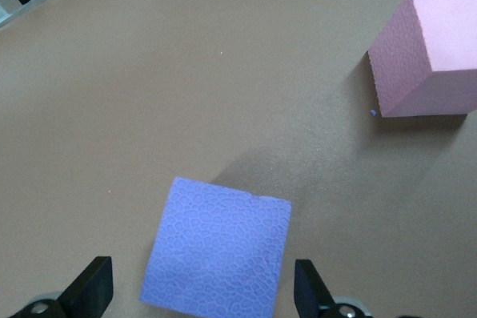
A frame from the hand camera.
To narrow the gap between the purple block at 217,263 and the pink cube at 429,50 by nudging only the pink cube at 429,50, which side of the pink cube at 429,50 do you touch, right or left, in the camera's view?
Right.
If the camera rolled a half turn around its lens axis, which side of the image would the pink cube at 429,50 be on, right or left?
Left.
